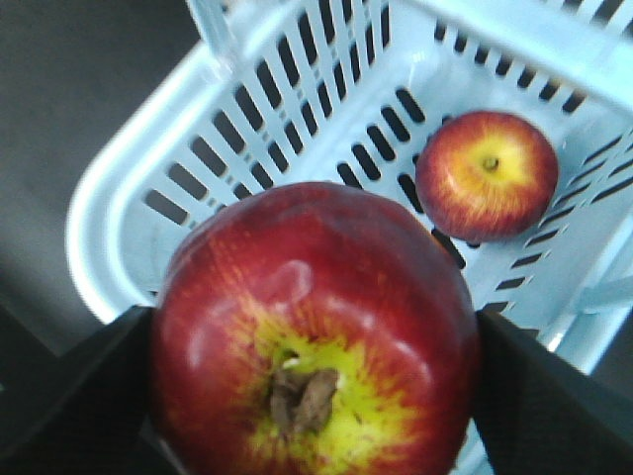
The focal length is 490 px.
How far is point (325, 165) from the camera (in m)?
0.34
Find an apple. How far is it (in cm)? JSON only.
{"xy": [315, 336], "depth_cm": 8.9}
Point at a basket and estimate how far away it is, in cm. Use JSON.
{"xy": [326, 89], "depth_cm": 31.4}
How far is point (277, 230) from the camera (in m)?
0.10
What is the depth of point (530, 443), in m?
0.09
